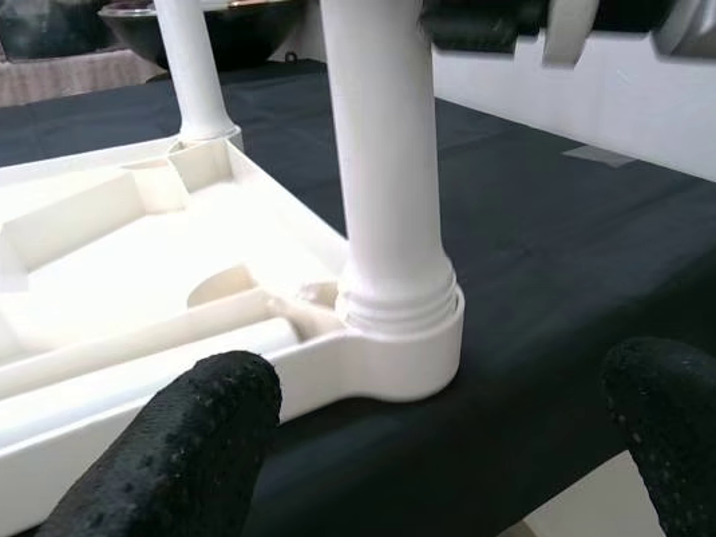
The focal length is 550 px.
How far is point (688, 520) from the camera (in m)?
0.075
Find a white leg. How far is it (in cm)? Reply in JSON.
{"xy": [398, 291], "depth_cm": 21.7}
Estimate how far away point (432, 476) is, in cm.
24.2
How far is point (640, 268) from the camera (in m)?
0.308
